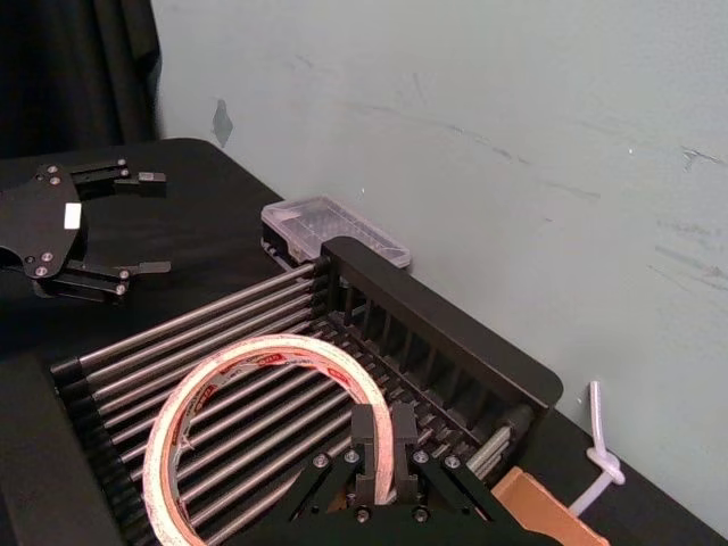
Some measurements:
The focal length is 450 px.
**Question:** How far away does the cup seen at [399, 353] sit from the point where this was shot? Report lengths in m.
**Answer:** Not in view.

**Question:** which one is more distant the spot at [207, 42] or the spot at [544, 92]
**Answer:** The spot at [207, 42].

